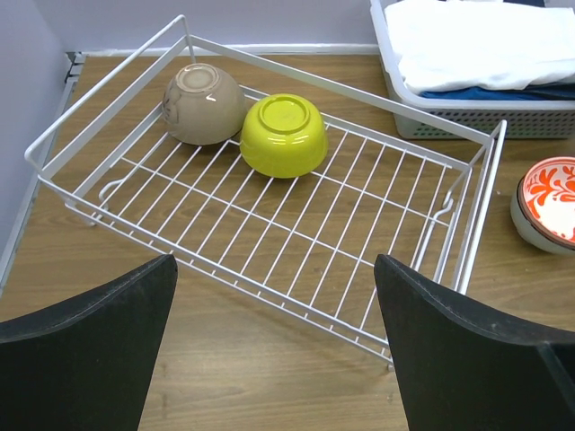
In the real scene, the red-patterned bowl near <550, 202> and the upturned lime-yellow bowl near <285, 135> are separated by 13 in, point to point.
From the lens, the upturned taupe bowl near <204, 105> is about 16 in away.
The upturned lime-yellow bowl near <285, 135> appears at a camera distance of 16 in.
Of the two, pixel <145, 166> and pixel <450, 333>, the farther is pixel <145, 166>.
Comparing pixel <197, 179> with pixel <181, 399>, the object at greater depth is pixel <197, 179>.
